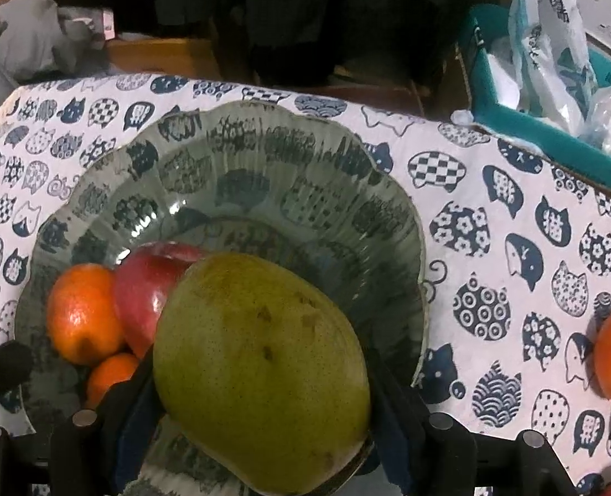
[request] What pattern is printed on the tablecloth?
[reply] Dark blue patterned cats on white
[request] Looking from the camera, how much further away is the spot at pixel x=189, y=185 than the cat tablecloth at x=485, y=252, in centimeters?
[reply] 6.0
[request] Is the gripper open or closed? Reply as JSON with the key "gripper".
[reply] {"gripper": "open"}
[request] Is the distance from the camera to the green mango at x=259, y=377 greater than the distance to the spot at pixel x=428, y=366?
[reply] no
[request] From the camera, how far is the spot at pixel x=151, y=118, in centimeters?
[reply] 26.5
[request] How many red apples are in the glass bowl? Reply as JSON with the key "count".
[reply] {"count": 1}
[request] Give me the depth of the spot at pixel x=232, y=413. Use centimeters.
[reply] 7.6
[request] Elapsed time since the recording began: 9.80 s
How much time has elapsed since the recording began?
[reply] 9.80 s
